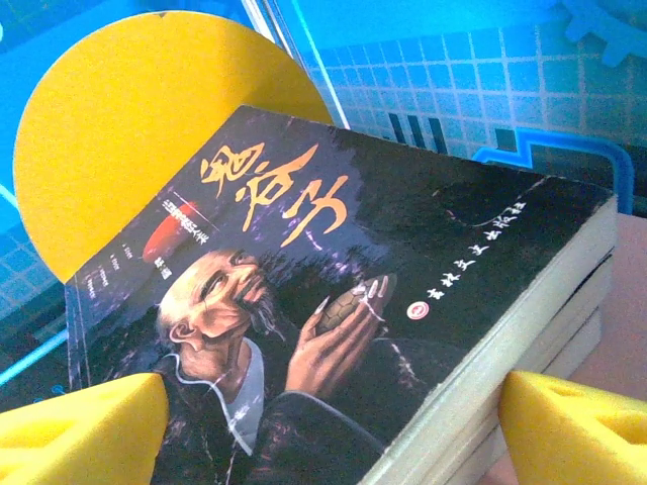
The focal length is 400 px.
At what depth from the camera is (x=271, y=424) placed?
10.1 cm

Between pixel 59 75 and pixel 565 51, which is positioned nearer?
pixel 59 75

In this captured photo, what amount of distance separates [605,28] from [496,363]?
1.110 feet

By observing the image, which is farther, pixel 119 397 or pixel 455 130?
pixel 455 130

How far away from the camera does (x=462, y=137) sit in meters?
0.51

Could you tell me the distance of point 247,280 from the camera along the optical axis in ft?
0.48

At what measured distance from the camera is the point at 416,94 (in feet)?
1.73

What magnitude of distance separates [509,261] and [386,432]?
51mm

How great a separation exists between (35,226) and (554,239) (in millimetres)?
237

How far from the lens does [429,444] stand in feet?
0.29

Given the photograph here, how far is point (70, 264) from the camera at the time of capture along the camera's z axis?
22.1 centimetres

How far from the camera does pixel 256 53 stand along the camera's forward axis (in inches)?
9.23

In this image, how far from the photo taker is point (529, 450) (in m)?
0.08

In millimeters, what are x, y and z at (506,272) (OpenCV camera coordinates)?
(44, 6, 96)

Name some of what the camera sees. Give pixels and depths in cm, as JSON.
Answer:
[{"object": "dark books", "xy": [334, 304], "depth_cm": 11.8}]

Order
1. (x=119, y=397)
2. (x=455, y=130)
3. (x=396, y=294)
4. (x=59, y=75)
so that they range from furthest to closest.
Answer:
(x=455, y=130), (x=59, y=75), (x=396, y=294), (x=119, y=397)

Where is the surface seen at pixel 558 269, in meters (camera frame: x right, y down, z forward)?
(0.056, 0.005, 0.094)

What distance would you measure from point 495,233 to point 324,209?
0.213 ft
